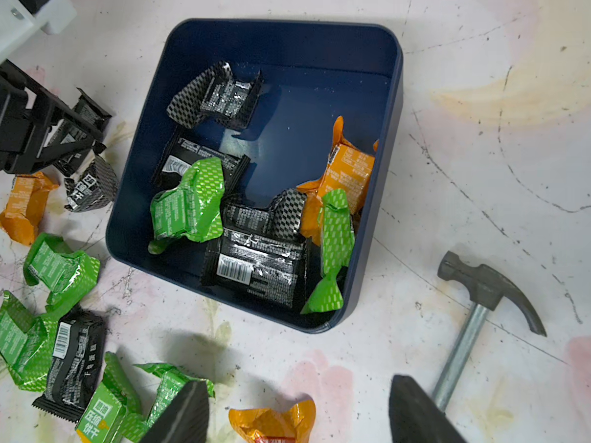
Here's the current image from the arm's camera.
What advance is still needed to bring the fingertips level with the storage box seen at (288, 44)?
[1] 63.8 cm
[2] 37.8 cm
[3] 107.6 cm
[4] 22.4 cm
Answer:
4
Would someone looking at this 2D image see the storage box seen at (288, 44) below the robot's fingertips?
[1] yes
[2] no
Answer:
2
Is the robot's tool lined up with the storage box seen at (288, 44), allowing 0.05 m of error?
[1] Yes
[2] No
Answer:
2
